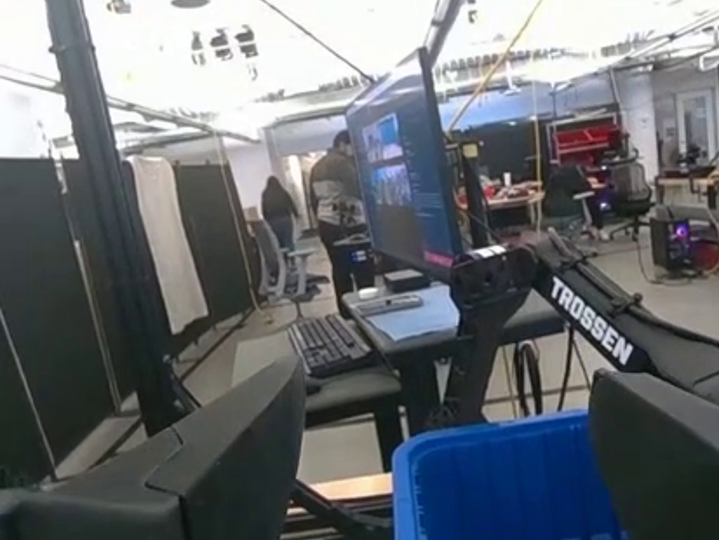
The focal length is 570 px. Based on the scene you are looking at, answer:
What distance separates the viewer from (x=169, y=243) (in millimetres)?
4721

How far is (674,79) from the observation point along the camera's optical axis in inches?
200.50

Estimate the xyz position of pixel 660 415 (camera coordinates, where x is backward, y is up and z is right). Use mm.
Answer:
(-77, -20, 42)

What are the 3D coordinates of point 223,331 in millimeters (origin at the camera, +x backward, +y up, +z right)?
(-5064, -550, -1198)

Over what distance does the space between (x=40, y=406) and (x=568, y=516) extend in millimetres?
3112

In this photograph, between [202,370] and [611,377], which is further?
[202,370]

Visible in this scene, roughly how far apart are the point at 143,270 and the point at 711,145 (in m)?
5.757

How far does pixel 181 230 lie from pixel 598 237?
3.937m

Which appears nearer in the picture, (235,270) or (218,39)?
(218,39)

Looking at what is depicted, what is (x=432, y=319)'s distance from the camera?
4.000ft

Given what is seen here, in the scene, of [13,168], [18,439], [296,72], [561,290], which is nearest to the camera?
[561,290]

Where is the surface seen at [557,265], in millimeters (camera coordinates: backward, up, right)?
(-488, 4, 175)

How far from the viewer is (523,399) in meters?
1.623

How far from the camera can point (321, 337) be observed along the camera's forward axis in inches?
56.71

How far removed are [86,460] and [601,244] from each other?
476.9cm

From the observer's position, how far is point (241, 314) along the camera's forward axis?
540.4cm

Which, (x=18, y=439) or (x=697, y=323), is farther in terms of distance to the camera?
(x=697, y=323)

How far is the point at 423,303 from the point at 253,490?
51.26 inches

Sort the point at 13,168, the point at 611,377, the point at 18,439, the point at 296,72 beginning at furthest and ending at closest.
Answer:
the point at 296,72, the point at 13,168, the point at 18,439, the point at 611,377

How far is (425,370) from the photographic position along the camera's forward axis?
1.111 metres

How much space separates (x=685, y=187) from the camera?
492.2 centimetres

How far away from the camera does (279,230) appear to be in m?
5.020

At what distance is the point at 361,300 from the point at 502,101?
4318 millimetres
